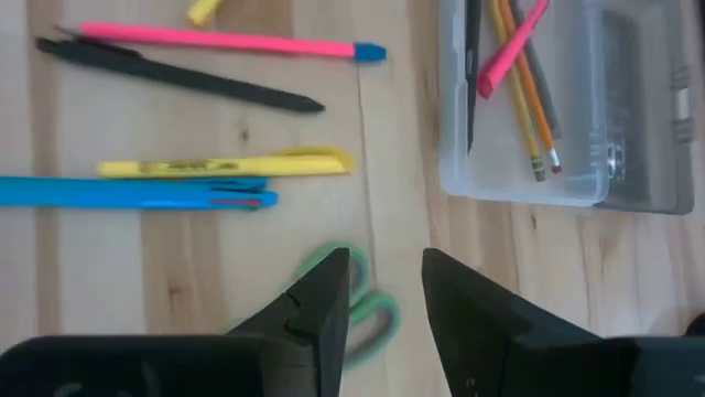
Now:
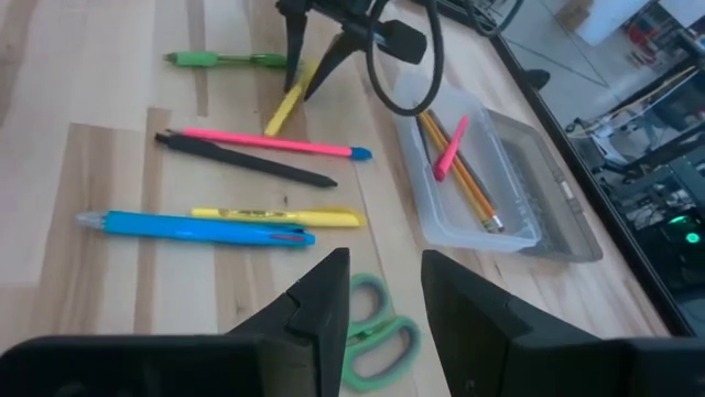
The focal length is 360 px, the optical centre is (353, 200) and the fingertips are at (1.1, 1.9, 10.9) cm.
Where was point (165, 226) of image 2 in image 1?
[65, 193]
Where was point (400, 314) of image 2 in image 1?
[380, 290]
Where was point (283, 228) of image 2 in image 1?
[235, 186]
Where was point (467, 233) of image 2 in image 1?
[502, 187]
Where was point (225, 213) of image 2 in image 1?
[148, 169]
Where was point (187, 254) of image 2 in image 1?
[103, 225]
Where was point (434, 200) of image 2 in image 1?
[461, 138]
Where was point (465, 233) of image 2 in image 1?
[498, 187]
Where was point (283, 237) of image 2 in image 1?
[231, 201]
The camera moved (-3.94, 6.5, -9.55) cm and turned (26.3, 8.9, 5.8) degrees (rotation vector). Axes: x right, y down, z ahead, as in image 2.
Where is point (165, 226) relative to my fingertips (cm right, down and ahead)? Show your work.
Same point in image 1: (65, 193)
Lens distortion: small
With the camera's turn undone = (65, 193) rotated by (-26.3, -8.9, -5.8) degrees = (-83, 429)
Shift in x = -83 - 165 = -248 px
Pixels from centre = -83 - 353 = -436 px
Depth = (focal length * move right - pixels from centre * move ahead) / shift = (360 * (-3.94) - (-436) * (-9.55)) / (-248) = (-1418.4 - 4163.8) / (-248) = -5582.2 / (-248) = 22.5 cm
Right of the camera ~ -11.9 cm
Down from the camera ~ 1.6 cm
Offset = (right, down, depth) - fingertips = (-11.9, 1.6, 22.5) - (1.1, 1.9, 10.9) = (-13.0, -0.3, 11.6) cm
Between the fingers? no
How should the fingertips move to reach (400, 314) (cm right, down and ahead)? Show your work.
Same point in image 1: (380, 290)
Lens distortion: small
With the camera's turn undone = (380, 290) rotated by (-26.3, -8.9, -5.8) degrees = (344, 504)
Shift in y = 504 - 314 = 190 px
Pixels from centre = 504 - 200 = 304 px
Depth = (focal length * move down - pixels from centre * move ahead) / shift = (360 * 6.5 - 304 * (-9.55)) / 190 = (2340 - (-2903.2)) / 190 = 5243.2 / 190 = 27.6 cm
Right of the camera = (x - centre x) * depth / focal length = (400 - 353) * 27.6 / 360 = 3.6 cm
Down from the camera = (y - centre y) * depth / focal length = (314 - 200) * 27.6 / 360 = 8.7 cm
Offset = (right, down, depth) - fingertips = (3.6, 8.7, 27.6) - (1.1, 1.9, 10.9) = (2.5, 6.8, 16.7) cm
Between the fingers? no
